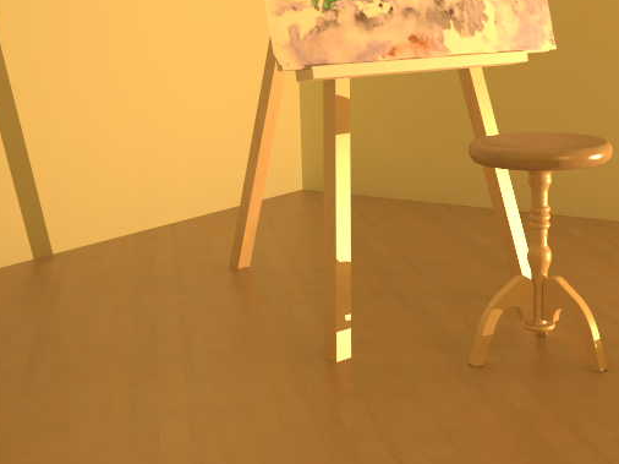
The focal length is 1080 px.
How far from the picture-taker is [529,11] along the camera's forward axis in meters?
3.17

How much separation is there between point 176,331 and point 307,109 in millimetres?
2249

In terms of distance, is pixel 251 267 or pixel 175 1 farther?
pixel 175 1

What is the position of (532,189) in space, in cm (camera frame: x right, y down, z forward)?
(55, -11, 264)

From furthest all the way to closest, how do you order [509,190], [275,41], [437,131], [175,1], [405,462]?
[437,131]
[175,1]
[509,190]
[275,41]
[405,462]

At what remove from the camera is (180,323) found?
313cm

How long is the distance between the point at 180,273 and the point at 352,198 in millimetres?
1419

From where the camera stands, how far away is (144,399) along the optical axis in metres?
2.55

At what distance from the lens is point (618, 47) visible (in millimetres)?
4147

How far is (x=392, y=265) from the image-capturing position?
3.71 metres

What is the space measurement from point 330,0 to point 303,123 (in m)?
2.43

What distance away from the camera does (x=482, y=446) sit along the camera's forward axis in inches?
87.0

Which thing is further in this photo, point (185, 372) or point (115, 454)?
point (185, 372)

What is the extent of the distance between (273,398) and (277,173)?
8.58 feet

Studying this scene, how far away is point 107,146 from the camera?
4.20 metres

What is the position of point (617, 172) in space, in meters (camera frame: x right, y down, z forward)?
(1.23, -0.24, 4.25)

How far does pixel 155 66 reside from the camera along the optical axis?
436 cm

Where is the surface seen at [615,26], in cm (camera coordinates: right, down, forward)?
(119, -80, 414)

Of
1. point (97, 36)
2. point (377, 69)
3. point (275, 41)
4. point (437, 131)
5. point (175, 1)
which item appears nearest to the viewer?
point (275, 41)

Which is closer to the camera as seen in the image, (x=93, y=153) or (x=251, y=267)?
(x=251, y=267)

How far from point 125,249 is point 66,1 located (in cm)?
93

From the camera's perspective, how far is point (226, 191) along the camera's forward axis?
189 inches

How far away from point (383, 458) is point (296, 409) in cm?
33
